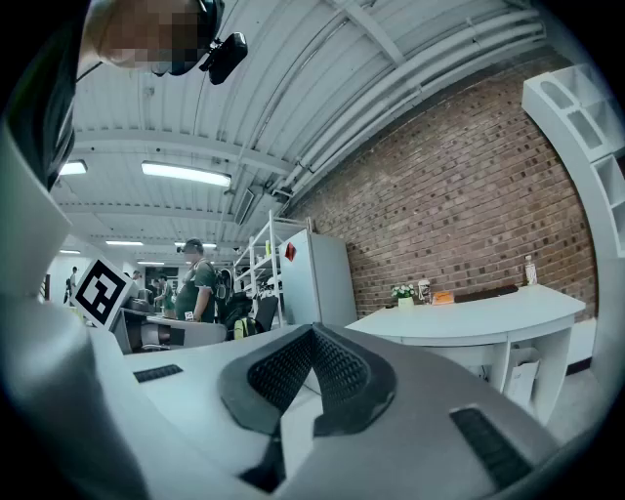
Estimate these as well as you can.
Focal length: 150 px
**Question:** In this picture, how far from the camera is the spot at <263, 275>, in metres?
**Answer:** I'd estimate 2.354 metres.

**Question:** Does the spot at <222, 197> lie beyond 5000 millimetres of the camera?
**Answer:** nope

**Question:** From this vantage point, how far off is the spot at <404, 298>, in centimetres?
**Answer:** 101.0 centimetres or so.

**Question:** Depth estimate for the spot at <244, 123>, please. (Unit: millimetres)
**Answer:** 1332 millimetres from the camera.

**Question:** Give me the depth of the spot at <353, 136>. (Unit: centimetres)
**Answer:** The camera is 135.6 centimetres from the spot at <353, 136>.

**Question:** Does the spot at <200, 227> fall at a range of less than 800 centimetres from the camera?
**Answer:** yep

